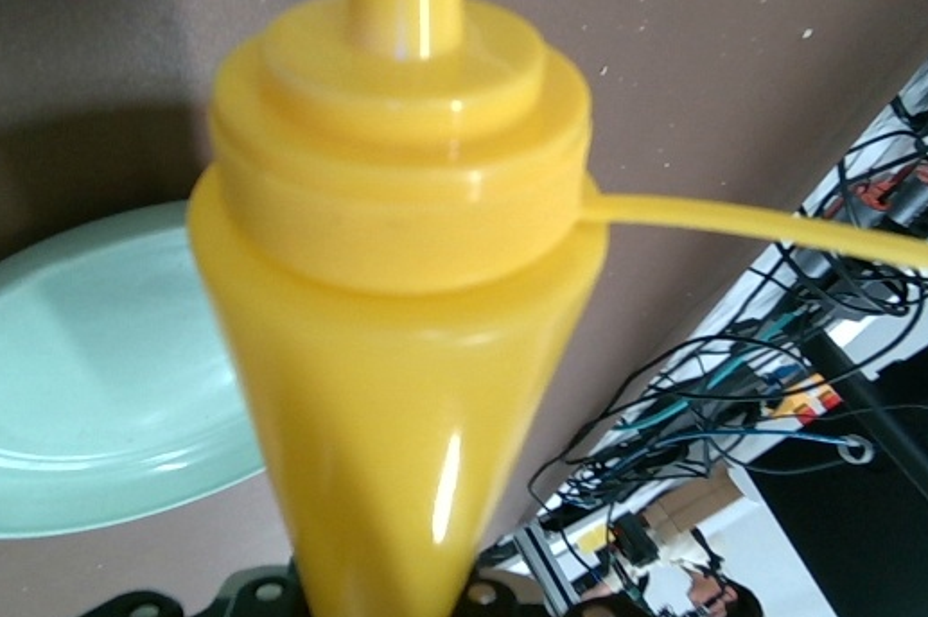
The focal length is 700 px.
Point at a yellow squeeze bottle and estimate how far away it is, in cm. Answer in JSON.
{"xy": [399, 257], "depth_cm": 6.9}
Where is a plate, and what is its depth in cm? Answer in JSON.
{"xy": [61, 400], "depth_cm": 26.3}
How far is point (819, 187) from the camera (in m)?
0.53
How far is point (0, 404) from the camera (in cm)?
24.7
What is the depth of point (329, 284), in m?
0.07
